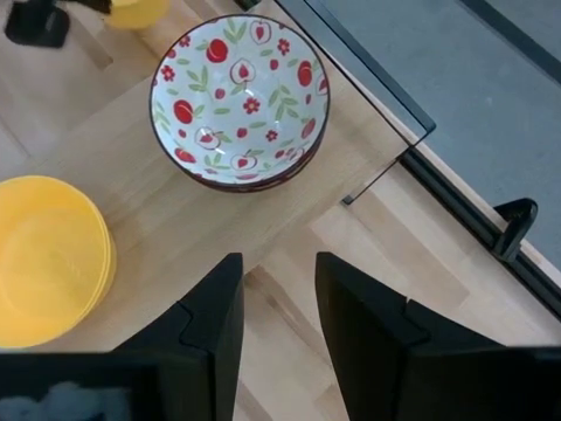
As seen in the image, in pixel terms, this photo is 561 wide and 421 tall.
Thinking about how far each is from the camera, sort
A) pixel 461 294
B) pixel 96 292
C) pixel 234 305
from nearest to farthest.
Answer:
pixel 234 305
pixel 96 292
pixel 461 294

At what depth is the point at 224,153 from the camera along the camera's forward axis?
28.5 cm

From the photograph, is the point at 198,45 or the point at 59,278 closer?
the point at 198,45

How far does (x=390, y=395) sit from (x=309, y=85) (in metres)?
0.230

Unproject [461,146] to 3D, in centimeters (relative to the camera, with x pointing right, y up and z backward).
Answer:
(68.4, 24.3, -149.8)

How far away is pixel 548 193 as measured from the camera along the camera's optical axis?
4.828 feet

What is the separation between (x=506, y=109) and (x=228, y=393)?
176.7 centimetres

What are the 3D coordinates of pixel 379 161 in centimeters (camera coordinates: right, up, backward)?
(8.3, 4.2, -33.2)

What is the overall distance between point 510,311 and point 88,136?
48.8 cm

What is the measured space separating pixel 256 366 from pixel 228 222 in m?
0.201

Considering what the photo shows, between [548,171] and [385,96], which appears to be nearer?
[385,96]

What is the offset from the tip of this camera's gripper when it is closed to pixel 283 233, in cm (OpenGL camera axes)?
(0.0, -0.1, -20.5)

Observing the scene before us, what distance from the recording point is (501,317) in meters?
0.454

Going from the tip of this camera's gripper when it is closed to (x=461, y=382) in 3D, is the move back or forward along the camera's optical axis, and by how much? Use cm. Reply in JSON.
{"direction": "back", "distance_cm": 5.8}

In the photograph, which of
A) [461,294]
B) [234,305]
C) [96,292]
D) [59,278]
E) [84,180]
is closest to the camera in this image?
[234,305]

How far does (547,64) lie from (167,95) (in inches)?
71.91

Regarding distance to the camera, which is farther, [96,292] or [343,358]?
[96,292]

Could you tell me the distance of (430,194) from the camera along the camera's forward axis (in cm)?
48.1

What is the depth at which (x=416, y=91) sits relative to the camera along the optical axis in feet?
5.071

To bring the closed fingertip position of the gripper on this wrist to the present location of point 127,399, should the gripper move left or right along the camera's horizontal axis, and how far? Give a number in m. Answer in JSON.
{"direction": "left", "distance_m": 0.017}

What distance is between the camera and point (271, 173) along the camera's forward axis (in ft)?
0.803

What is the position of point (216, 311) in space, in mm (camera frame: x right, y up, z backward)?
(-12, -19, -71)

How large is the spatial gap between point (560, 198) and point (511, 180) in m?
0.182

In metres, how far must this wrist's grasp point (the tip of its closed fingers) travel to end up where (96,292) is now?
0.185

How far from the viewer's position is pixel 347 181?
0.327m

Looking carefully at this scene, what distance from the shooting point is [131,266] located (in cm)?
30.3

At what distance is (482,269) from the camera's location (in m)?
0.464
